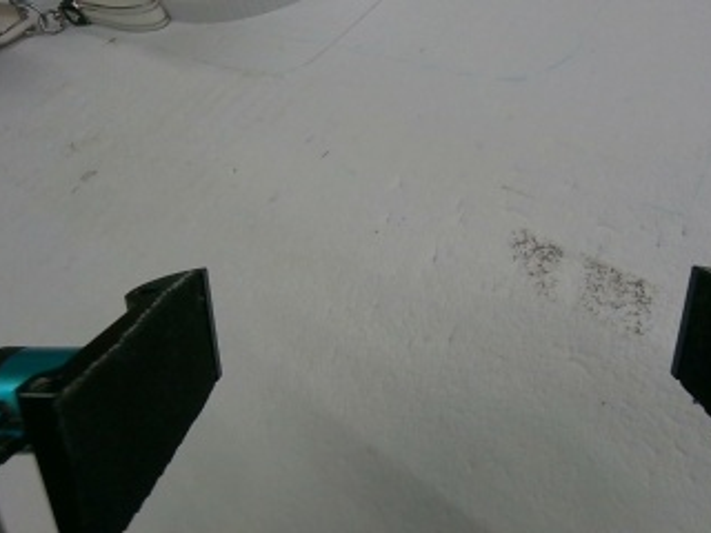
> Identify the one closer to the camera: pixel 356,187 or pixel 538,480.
pixel 538,480
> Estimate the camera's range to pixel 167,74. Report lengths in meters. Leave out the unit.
0.300
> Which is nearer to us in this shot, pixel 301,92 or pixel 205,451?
pixel 205,451
